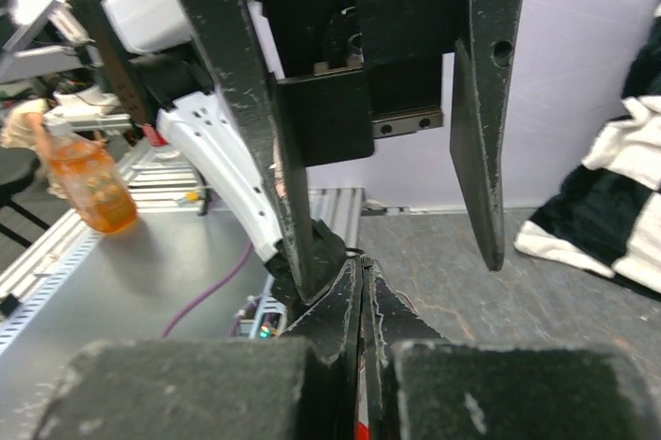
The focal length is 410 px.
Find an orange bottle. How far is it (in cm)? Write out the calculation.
Position in the image: (81, 164)
Opposite edges: (53, 121), (122, 229)
Apparent size = √((122 − 53)² + (229 − 121)²) = 128 px
Real size ≈ 20.3 cm
Distance = focal length × real size / apparent size = 410 × 20.3 / 128 = 65.0 cm
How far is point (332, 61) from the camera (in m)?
0.17
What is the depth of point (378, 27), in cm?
15.4
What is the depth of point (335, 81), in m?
0.17
